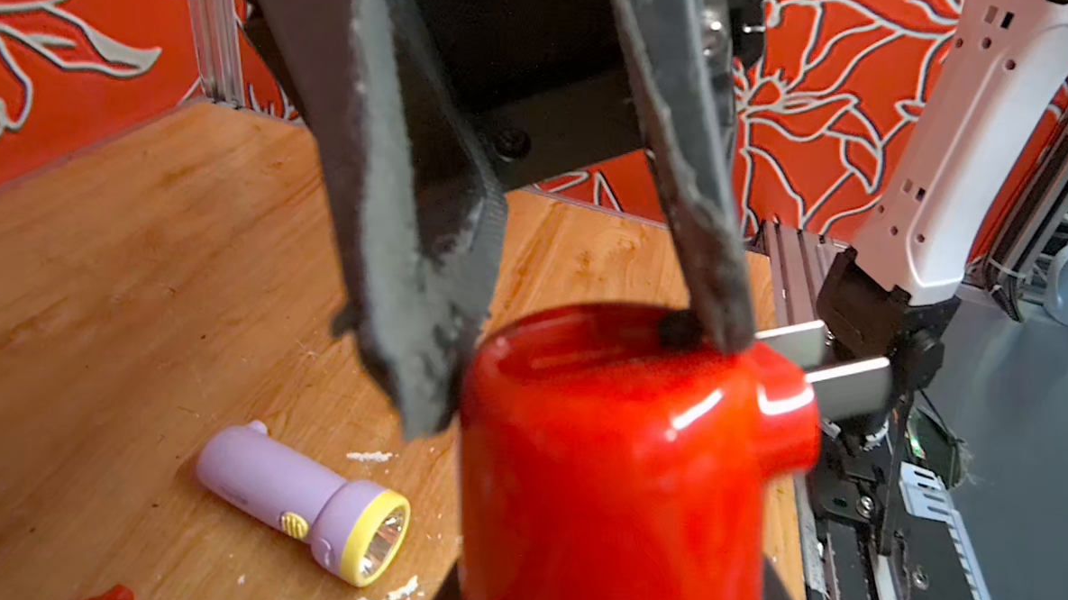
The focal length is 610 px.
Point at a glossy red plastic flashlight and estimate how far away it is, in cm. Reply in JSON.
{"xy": [645, 419], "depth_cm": 6.0}
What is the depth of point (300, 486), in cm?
33.5
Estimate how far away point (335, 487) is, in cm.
33.7
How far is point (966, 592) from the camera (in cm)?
40.8
